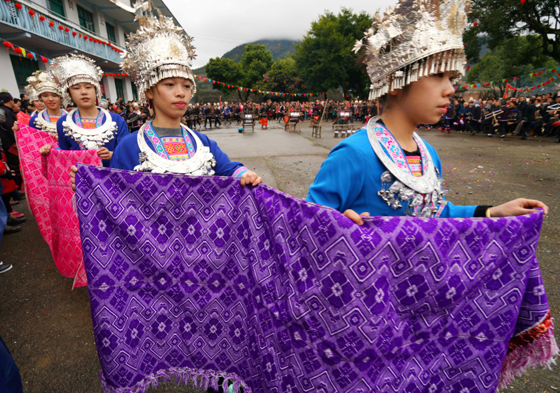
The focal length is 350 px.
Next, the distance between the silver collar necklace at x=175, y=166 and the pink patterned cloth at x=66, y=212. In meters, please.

Close to 1.00m.

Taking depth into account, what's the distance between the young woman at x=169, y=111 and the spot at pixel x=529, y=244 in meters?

I'd say 1.31m.

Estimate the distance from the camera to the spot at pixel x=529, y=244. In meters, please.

Roughly 1.02m from the viewpoint.

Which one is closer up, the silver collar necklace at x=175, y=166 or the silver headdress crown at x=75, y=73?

That would be the silver collar necklace.

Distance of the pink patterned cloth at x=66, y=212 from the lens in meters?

About 1.96m from the camera.

